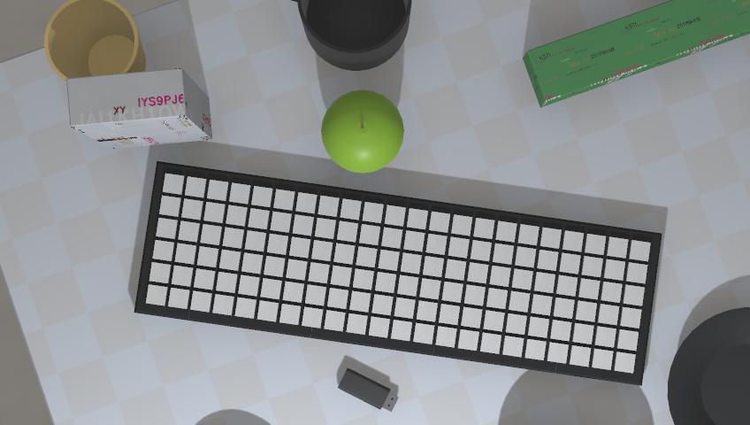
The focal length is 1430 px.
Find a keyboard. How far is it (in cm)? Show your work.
Position in the image: (398, 273)
Opposite edges: (145, 236), (651, 309)
Apparent size = sqrt((651 - 145)**2 + (309 - 236)**2) = 511 px
Real size ~ 43.3 cm
Distance from the camera = focal length * real size / apparent size = 1430 * 43.3 / 511 = 121.2 cm
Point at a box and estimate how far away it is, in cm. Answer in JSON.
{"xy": [140, 108], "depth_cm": 106.3}
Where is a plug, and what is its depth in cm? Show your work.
Position in the image: (367, 390)
Opposite edges: (342, 377), (394, 404)
Apparent size = sqrt((394 - 342)**2 + (404 - 377)**2) = 59 px
Real size ~ 5.0 cm
Distance from the camera = focal length * real size / apparent size = 1430 * 5.0 / 59 = 121.2 cm
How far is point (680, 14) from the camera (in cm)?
119.9
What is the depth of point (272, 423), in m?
1.223
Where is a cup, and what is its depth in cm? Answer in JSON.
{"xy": [93, 40], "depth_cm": 122.7}
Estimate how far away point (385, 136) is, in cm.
117.6
